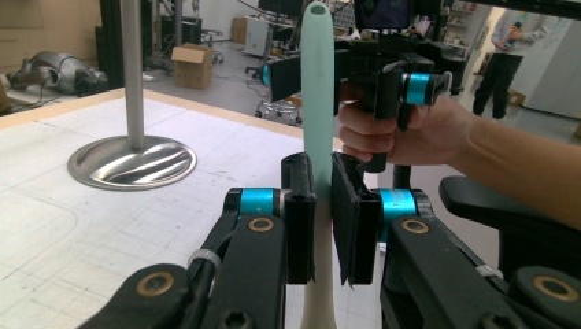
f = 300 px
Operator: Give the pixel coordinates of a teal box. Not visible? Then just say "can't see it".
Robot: can't see it
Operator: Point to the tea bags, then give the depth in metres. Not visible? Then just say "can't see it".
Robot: can't see it
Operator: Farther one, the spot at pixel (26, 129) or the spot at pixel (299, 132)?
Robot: The spot at pixel (299, 132).
